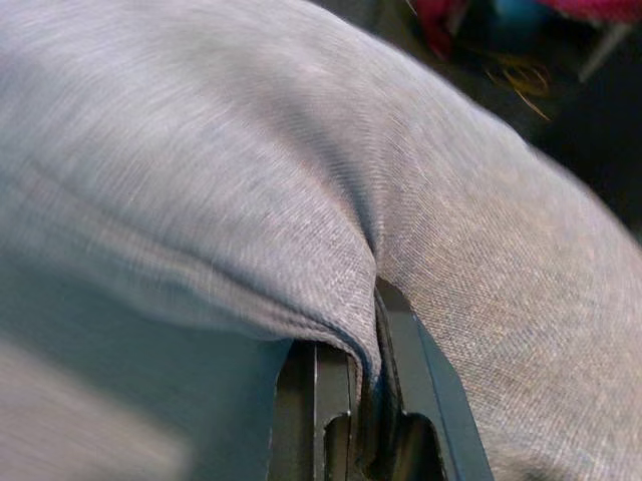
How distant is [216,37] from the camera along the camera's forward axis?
0.401 feet

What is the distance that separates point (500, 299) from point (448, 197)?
0.03 meters

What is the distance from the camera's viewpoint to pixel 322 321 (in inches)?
2.89

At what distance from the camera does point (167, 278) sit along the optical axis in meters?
0.08

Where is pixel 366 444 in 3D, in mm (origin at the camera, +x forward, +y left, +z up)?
(74, -8, -38)

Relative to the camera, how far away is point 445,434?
0.06 m

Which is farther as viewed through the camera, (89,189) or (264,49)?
(264,49)

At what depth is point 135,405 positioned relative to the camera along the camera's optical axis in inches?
4.61

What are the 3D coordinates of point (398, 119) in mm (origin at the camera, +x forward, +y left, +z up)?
(118, -22, 34)

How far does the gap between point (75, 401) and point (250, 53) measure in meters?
0.12

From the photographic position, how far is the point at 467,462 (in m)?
0.06

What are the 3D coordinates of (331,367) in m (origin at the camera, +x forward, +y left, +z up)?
(0.072, -0.002, -0.023)

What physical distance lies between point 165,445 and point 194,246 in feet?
0.23

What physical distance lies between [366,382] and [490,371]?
0.04m

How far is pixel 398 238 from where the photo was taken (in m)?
0.10

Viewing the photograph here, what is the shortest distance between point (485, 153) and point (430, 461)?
0.10 m

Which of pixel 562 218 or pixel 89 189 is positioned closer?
pixel 89 189

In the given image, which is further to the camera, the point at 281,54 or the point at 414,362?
the point at 281,54

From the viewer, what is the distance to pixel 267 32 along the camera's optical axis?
0.13 meters

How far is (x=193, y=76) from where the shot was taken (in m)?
0.11

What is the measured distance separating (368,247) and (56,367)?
10.5 cm
